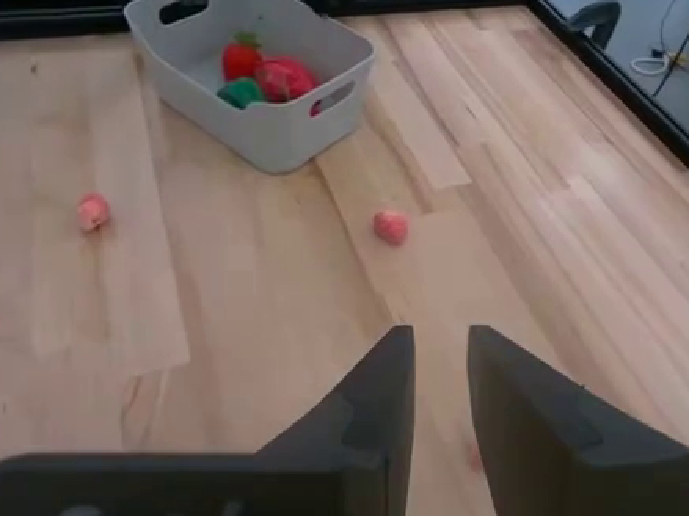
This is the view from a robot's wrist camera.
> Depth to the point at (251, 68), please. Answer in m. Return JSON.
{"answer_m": 0.514}
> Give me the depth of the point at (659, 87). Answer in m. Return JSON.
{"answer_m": 2.105}
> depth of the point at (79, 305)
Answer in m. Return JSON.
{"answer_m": 0.374}
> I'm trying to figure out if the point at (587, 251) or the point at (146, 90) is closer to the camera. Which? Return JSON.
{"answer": "point at (587, 251)"}
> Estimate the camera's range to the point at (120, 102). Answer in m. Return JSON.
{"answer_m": 0.507}
